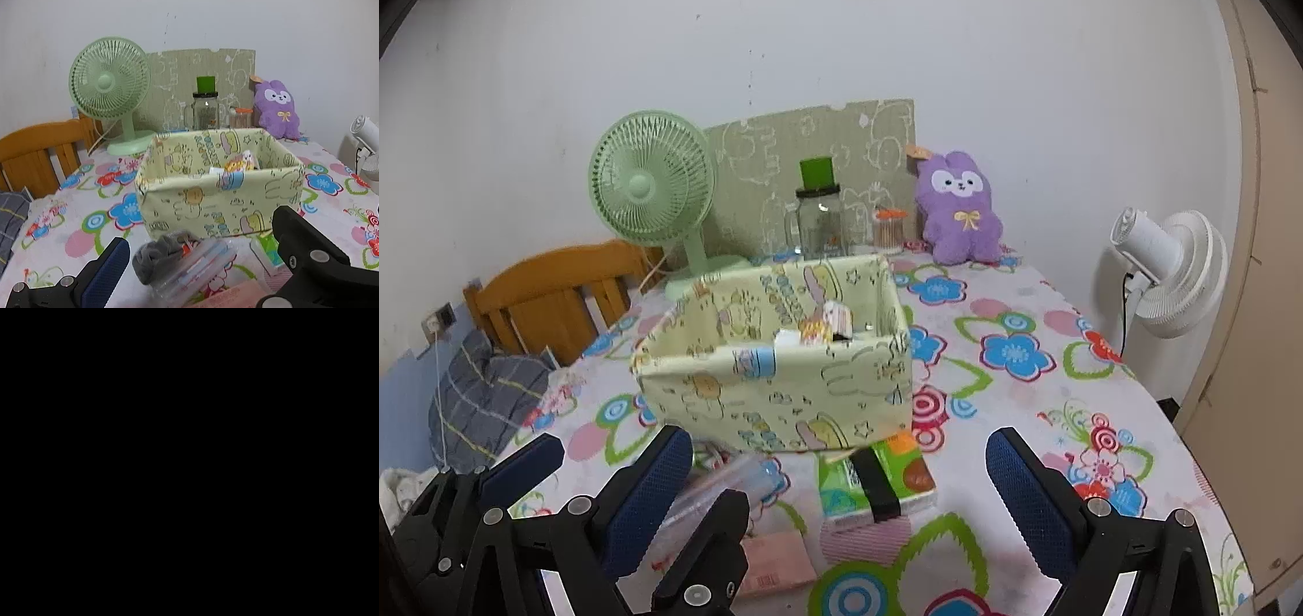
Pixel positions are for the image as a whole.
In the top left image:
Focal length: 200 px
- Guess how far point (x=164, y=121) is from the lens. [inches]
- 27.5 in
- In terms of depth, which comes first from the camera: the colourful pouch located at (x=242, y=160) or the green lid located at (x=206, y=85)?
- The colourful pouch
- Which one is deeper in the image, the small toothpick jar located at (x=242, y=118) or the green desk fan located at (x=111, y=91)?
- The small toothpick jar
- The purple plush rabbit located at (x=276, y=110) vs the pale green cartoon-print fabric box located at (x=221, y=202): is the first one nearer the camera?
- No
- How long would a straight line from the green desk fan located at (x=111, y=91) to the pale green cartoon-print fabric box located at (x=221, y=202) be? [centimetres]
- 37.3 cm
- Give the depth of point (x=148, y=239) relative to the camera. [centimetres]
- 25.1 cm
